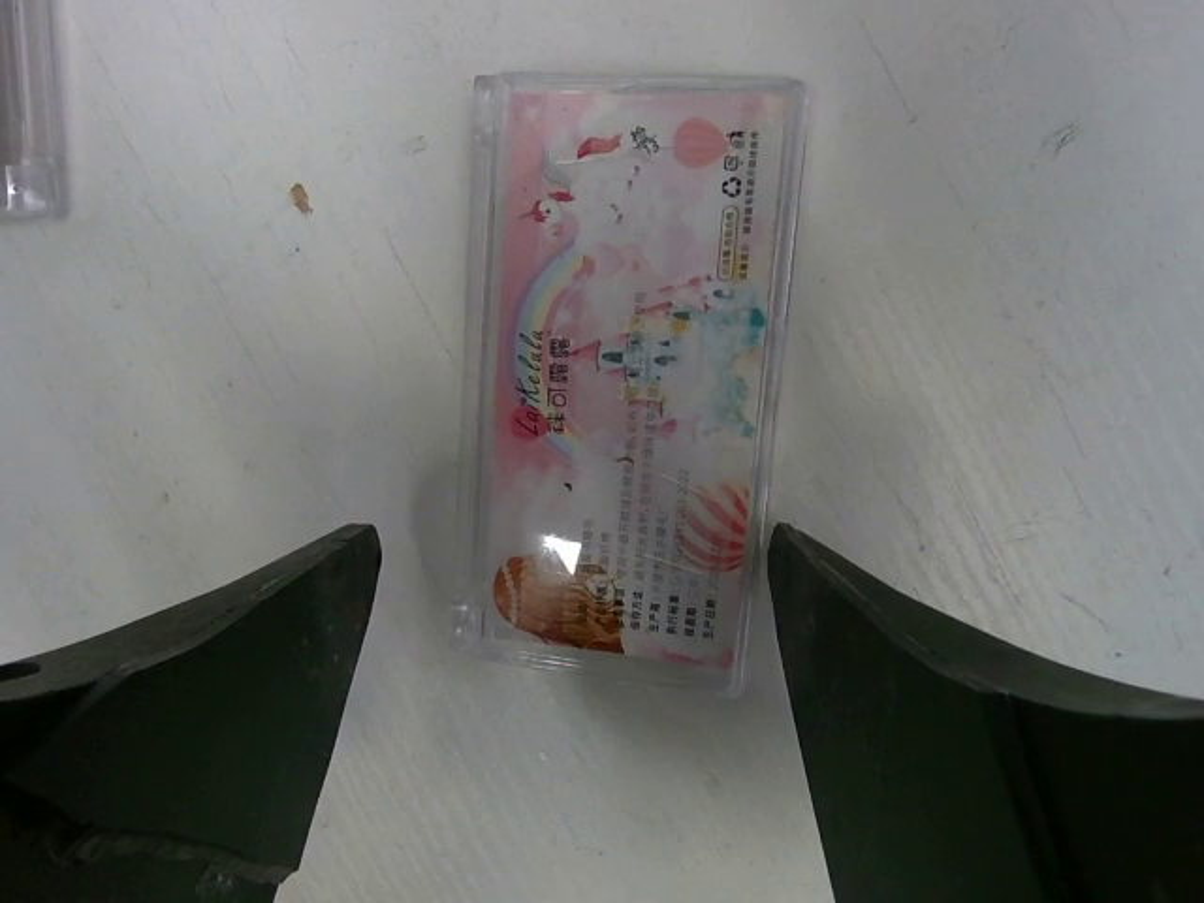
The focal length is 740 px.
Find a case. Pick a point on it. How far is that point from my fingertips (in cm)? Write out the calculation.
Where the fingertips would meet: at (571, 544), depth ≈ 14.9 cm
Case: at (631, 377), depth ≈ 13.9 cm
Ahead = object depth - fingertip depth = 13.9 - 14.9 = -1.0 cm
Right of the fingertips ≈ 1.2 cm
Down from the fingertips ≈ -3.3 cm
Straight-line distance = sqrt(ahead^2 + right^2 + down^2) = sqrt((-1.0)^2 + 1.2^2 + (-3.3)^2) = 3.7 cm
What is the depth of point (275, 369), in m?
0.169
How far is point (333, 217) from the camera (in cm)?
16.1
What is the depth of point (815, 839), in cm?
15.9
